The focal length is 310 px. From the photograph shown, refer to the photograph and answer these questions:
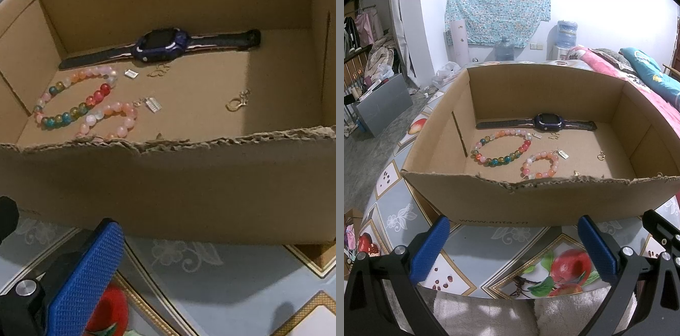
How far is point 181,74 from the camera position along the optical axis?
27.5cm

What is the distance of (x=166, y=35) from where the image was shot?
0.954ft

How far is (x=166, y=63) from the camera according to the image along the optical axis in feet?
0.95

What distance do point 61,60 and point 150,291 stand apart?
293mm

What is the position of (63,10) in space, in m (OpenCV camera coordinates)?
(-0.129, -0.171, 0.311)

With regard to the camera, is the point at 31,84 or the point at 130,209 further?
the point at 31,84

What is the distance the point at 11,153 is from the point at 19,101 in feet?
0.68

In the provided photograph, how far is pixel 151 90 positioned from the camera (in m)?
0.28

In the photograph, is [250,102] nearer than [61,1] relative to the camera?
Yes

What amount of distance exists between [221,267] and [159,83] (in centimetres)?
17.2

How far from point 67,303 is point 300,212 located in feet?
0.32

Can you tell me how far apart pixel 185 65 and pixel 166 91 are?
0.04 meters

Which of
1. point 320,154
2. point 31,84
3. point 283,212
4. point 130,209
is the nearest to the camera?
point 320,154

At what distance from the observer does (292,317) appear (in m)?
0.15

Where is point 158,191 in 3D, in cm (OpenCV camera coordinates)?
(-0.4, 0.9, 12.8)

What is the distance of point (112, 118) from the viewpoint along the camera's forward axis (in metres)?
0.27

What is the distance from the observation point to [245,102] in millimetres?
234

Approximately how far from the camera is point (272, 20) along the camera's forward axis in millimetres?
263

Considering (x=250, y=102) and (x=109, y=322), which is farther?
(x=250, y=102)

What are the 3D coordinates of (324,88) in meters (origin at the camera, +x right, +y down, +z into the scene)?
(0.109, -0.056, 0.194)

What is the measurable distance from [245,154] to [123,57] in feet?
0.84

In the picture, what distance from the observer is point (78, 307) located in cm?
8.1

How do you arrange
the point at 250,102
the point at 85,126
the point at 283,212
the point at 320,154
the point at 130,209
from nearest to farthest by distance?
the point at 320,154, the point at 283,212, the point at 130,209, the point at 250,102, the point at 85,126
